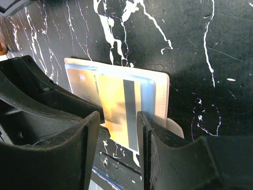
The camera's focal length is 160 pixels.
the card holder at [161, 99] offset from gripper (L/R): right 0.037 metres
